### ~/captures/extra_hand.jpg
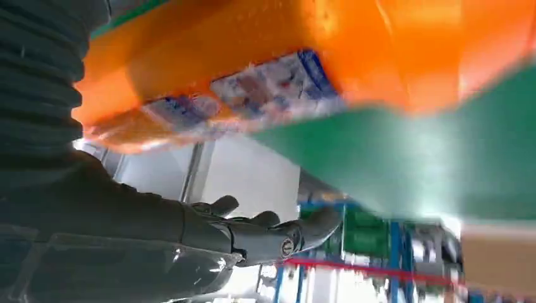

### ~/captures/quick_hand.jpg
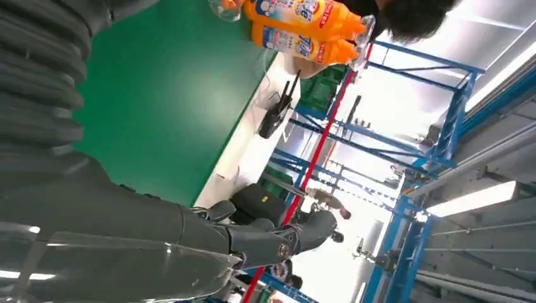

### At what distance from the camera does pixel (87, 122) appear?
14 in

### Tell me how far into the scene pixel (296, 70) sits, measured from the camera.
41 in

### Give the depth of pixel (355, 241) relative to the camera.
134 in

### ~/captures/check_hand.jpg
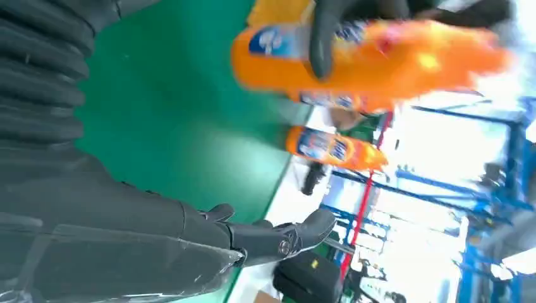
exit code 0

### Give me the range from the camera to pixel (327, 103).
25 in

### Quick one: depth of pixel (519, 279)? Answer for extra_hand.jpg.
21 in

